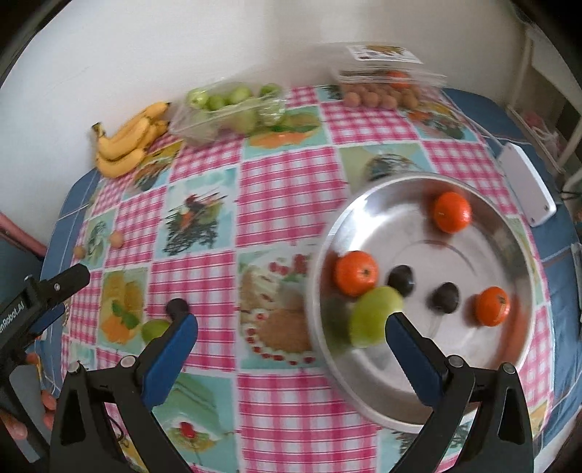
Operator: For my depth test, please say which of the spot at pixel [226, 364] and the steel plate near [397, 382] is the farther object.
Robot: The spot at pixel [226, 364].
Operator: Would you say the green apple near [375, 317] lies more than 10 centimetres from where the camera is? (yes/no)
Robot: Yes.
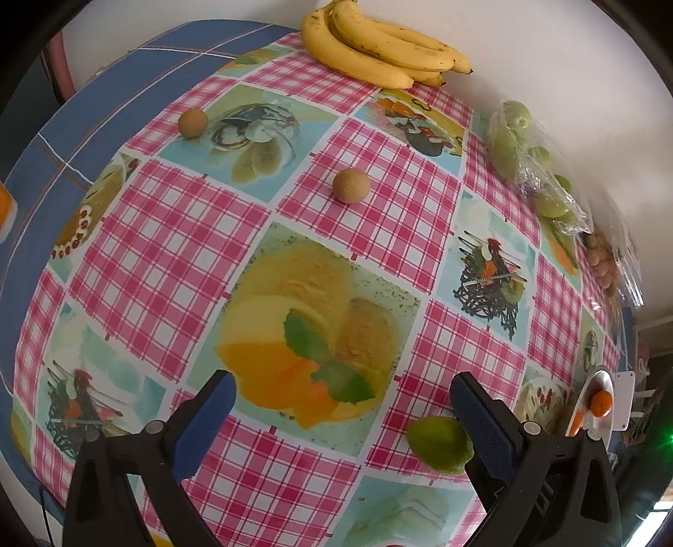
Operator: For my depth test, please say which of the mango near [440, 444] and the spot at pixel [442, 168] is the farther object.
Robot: The spot at pixel [442, 168].
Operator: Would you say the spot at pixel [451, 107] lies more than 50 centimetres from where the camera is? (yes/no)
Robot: No.
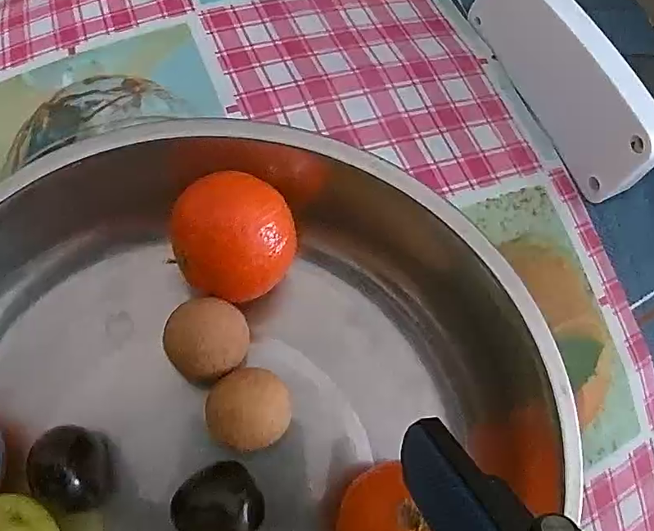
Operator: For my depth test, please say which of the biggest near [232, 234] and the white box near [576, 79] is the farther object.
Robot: The white box.
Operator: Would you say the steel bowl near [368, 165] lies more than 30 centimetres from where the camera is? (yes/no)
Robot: No.
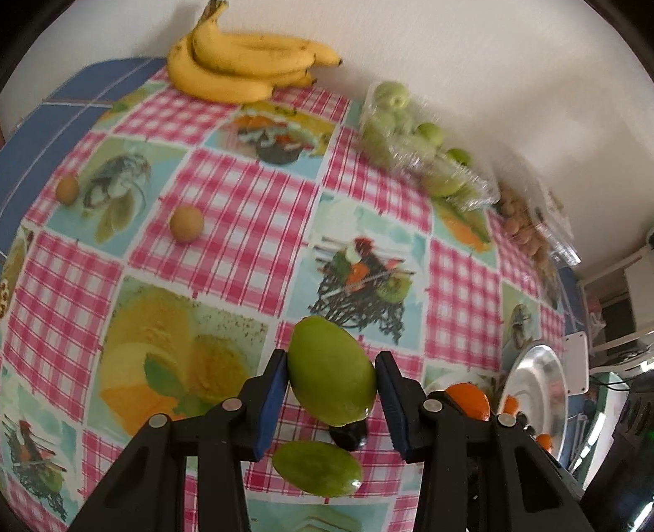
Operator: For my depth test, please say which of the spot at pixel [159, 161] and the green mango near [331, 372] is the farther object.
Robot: The spot at pixel [159, 161].
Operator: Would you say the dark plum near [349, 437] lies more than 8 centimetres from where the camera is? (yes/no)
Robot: Yes.
